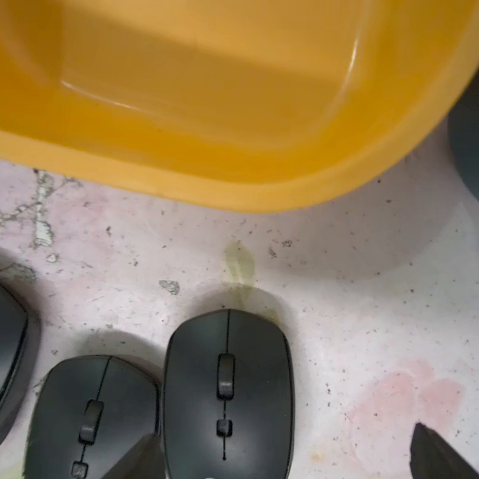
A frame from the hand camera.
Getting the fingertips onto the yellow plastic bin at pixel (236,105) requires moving 2.0 centimeters to the left, 8.9 centimeters up and 7.2 centimeters forward.
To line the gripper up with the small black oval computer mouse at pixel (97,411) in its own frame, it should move 8.2 centimeters to the left and 2.2 centimeters down.
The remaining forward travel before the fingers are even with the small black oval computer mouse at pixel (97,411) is 3.2 centimeters.
